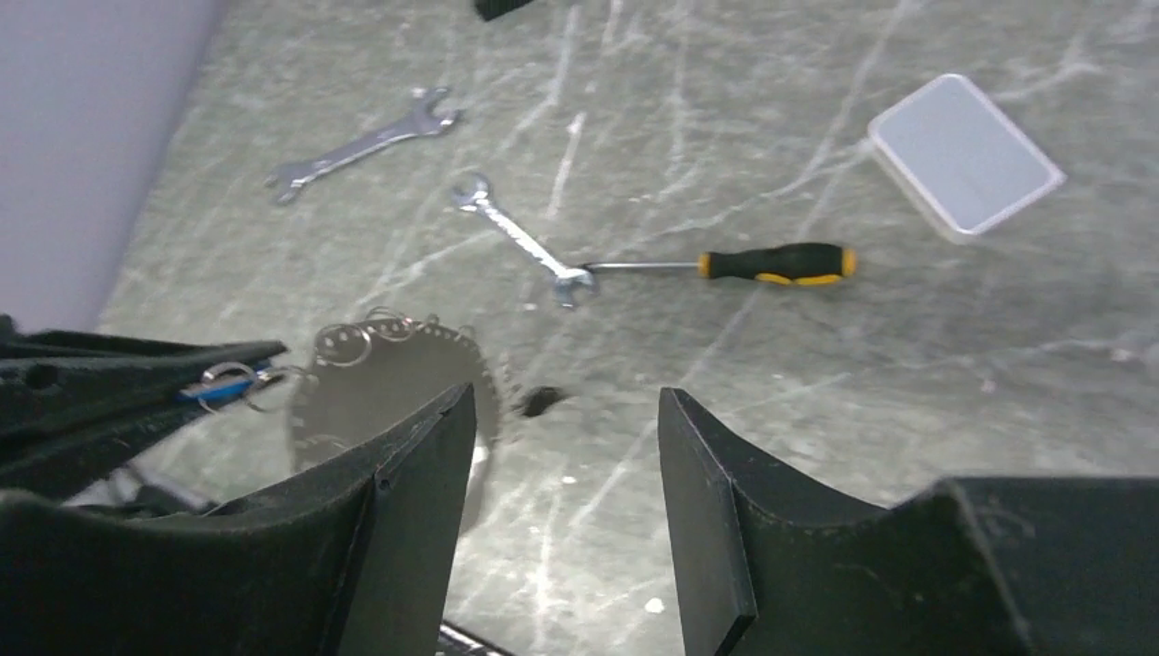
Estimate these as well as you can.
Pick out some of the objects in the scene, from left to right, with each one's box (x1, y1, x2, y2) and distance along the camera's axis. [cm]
1. black object: [0, 316, 286, 500], 16.8 cm
2. silver wrench: [265, 87, 462, 205], 56.4 cm
3. silver wrench: [451, 174, 599, 309], 48.0 cm
4. black object: [515, 387, 569, 418], 47.2 cm
5. yellow black screwdriver: [582, 242, 857, 286], 40.3 cm
6. white plastic box: [869, 74, 1066, 245], 38.8 cm

